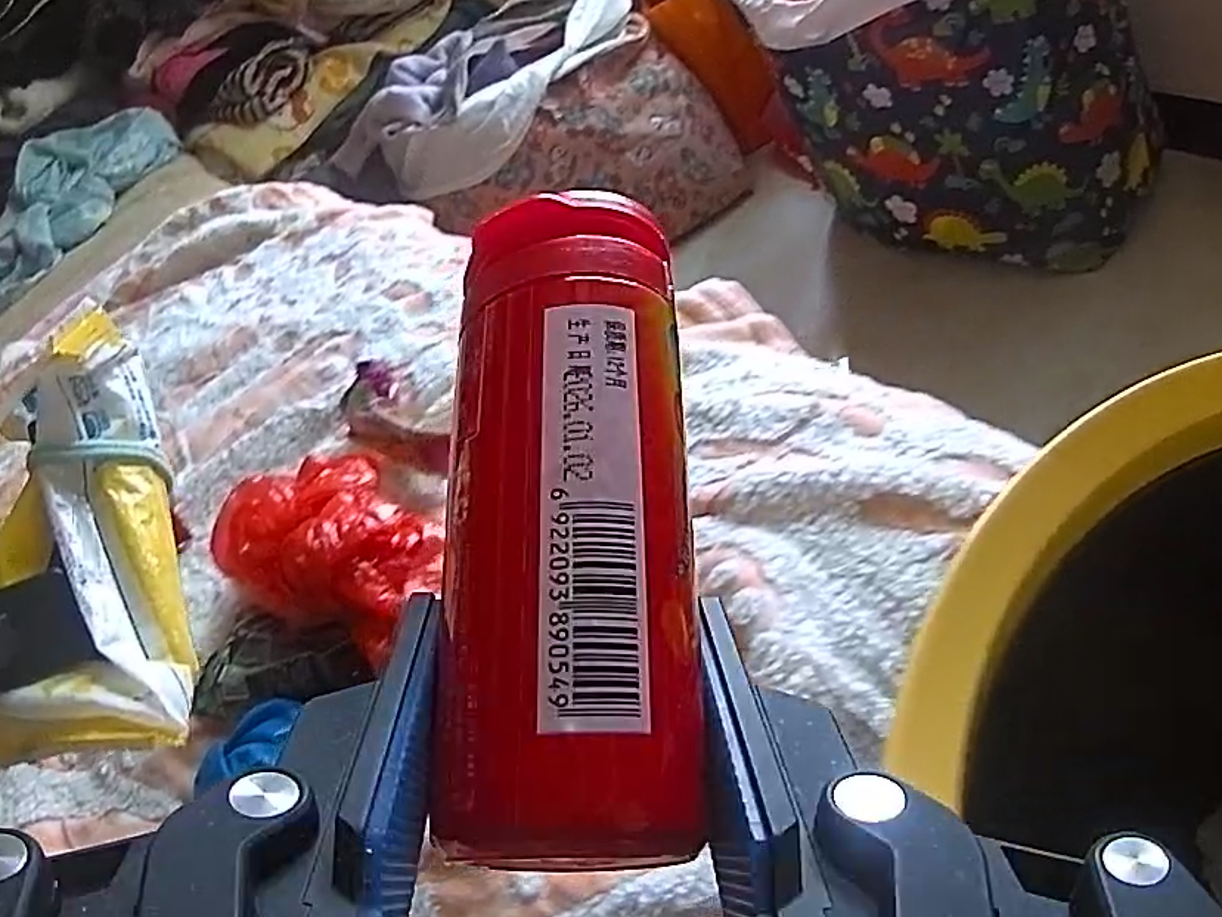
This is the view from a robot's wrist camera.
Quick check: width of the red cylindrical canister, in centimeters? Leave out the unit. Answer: 2.9
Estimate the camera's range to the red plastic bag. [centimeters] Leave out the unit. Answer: 29.5
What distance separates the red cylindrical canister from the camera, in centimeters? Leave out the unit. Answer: 9.2
